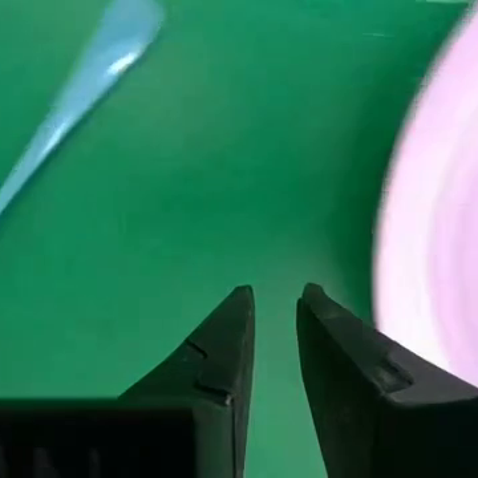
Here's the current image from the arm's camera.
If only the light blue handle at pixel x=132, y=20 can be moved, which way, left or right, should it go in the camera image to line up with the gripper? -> right
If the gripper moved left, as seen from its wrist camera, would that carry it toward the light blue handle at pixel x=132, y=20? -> yes
